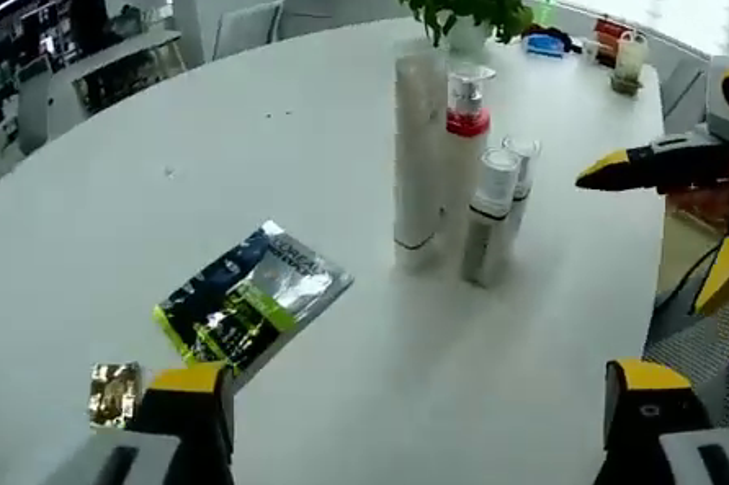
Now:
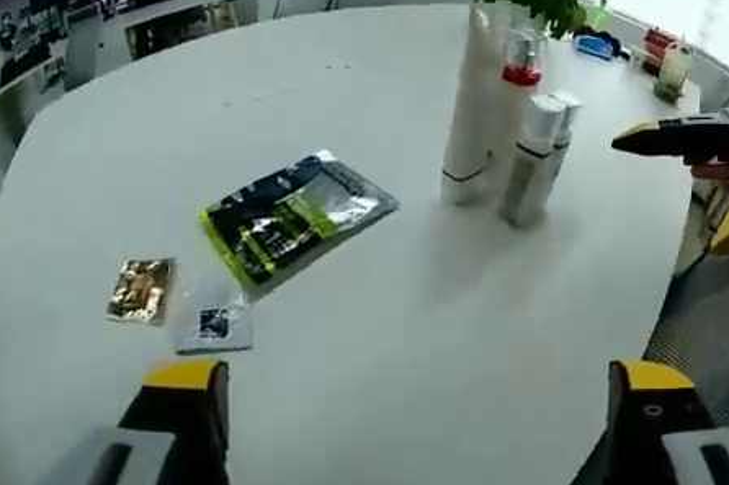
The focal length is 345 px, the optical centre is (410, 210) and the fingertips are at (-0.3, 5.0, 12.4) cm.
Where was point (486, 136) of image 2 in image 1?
[435, 194]
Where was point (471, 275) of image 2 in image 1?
[439, 349]
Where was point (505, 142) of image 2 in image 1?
[458, 199]
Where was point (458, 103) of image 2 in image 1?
[399, 174]
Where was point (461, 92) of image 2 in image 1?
[401, 161]
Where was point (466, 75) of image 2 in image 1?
[404, 142]
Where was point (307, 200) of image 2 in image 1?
[258, 287]
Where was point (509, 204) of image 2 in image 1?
[470, 266]
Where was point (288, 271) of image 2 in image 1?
[249, 371]
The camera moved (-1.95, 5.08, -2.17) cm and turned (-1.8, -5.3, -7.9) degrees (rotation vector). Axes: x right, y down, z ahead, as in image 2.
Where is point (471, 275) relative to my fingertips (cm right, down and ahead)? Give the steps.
Match in image 1: (439, 349)
Lens distortion: too large to triangulate
Estimated depth ≈ 27.3 cm
Right of the camera = (x − centre x) × depth / focal length = (471 − 410) × 27.3 / 345 = 4.8 cm
Down from the camera = (y − centre y) × depth / focal length = (275 − 210) × 27.3 / 345 = 5.1 cm
From the fingertips = (right, down, depth) − fingertips = (4.8, 5.1, 27.3) − (-0.3, 5.0, 12.4) = (5.1, 0.1, 14.9) cm
Would the fingertips close on that exact spot? no
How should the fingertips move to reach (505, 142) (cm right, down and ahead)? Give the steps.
Match in image 1: (458, 199)
Lens distortion: small
Corrected for the turn = (458, 199) rotated by (1.8, 5.3, 7.9) degrees = (493, 197)
Shift in y = 197 − 142 = 55 px
Pixels from centre = 197 − 210 = -13 px
Depth = (focal length × move down − pixels from centre × move ahead) / shift = (345 × 5.08 − (-13) × (-2.17)) / 55 = (1752.6 − 28.21) / 55 = 1724.39 / 55 = 31.4 cm
Right of the camera ≈ 9.0 cm
Down from the camera ≈ -6.4 cm
From the fingertips = (right, down, depth) − fingertips = (9.0, -6.4, 31.4) − (-0.3, 5.0, 12.4) = (9.3, -11.4, 19.0) cm
Would the fingertips close on that exact spot? no
